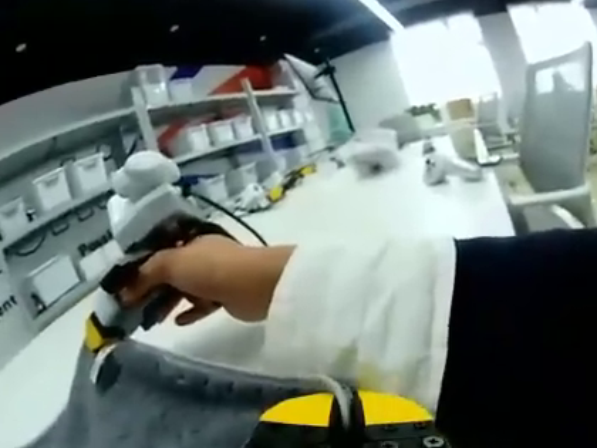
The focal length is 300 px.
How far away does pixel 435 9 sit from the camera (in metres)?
3.96

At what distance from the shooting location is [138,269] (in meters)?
0.22

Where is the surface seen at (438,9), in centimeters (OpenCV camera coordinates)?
(227.2, -395.6, 393.3)

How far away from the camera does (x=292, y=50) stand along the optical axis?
4.67 metres

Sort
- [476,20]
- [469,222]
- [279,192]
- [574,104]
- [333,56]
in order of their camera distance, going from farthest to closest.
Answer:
[333,56] → [476,20] → [279,192] → [574,104] → [469,222]

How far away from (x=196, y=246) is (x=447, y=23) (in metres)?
5.87

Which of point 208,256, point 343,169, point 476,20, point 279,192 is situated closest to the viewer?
point 208,256

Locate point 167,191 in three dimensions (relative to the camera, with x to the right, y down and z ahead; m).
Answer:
(-0.106, -0.028, 0.226)

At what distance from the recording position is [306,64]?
1.90 meters

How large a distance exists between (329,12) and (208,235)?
15.732ft

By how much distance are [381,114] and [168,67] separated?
3895mm

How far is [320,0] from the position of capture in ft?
11.00

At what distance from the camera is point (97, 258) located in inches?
82.10

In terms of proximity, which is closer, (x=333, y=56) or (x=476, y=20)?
(x=476, y=20)

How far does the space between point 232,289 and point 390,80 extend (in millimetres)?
5881

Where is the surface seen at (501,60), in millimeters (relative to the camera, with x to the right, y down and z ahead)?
(3300, -2975, 3744)

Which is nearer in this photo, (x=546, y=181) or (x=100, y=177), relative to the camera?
(x=546, y=181)

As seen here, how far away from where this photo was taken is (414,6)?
3.92m

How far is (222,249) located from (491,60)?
5703mm

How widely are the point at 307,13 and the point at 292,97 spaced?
1484 mm

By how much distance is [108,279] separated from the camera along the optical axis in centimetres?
19.8

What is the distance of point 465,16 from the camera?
375.1 centimetres

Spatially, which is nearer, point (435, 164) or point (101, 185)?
point (435, 164)
